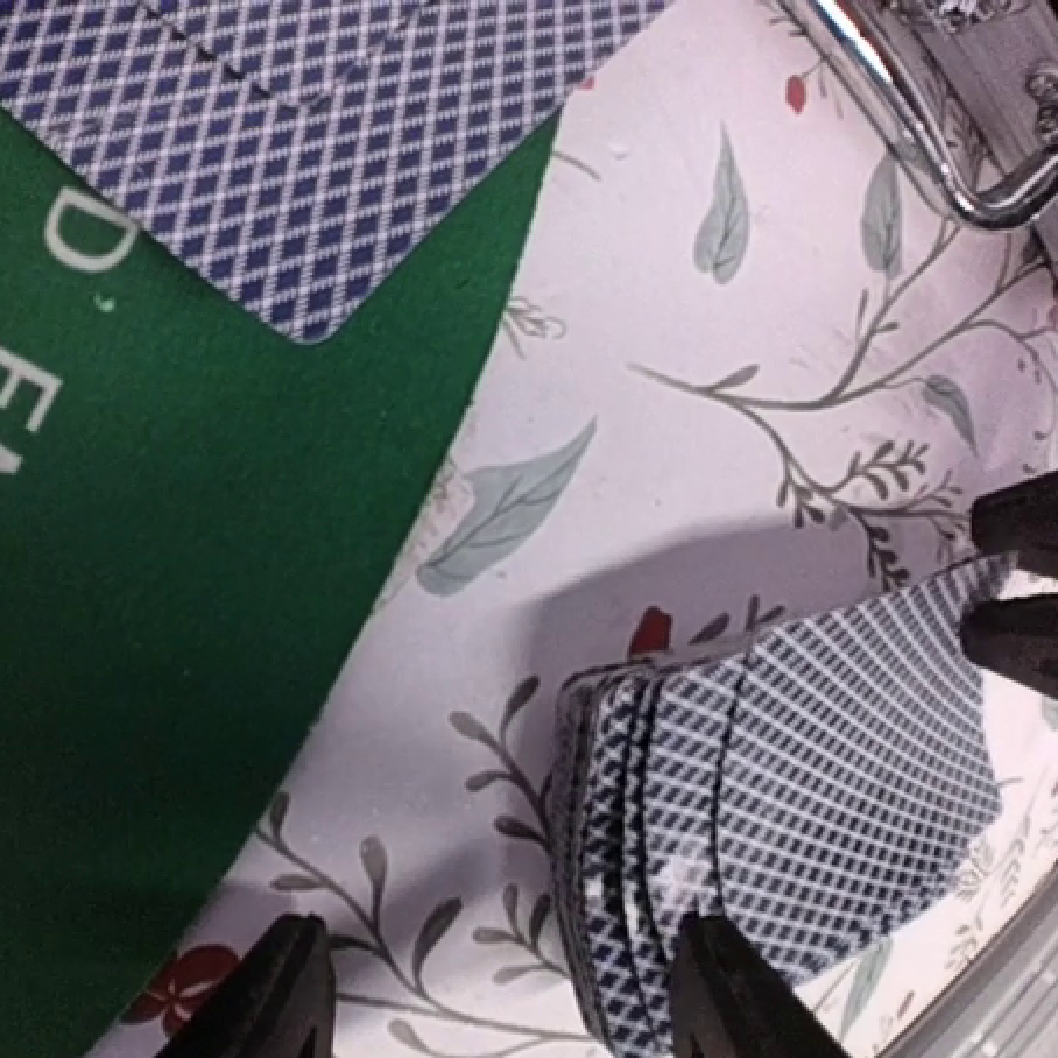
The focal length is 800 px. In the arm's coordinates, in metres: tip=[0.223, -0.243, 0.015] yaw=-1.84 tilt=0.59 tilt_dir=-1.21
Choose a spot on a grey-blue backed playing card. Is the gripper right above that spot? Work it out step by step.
Grey-blue backed playing card: pixel (285, 203)
Where the gripper would land: (458, 906)
Error right in the picture ≈ -0.024 m
Error up in the picture ≈ 0.089 m
Picture right, in the arm's axes = (cos(yaw), sin(yaw)) = (cos(-1.84), sin(-1.84)) = (-0.266, -0.964)
Picture up, in the arm's axes = (-sin(yaw), cos(yaw)) = (0.964, -0.266)
Move = error right × picture right + error up × picture up = -0.024 × (-0.266, -0.964) + 0.089 × (0.964, -0.266) = (0.092, -0.001) m
Target = tip + move = (0.223, -0.243) + (0.092, -0.001) = (0.315, -0.244) m
Length of the move = √(0.092² + (-0.001)²) = 0.092 m
Lined up (within 0.02 m)? 0.092 ≥ 0.02, so no
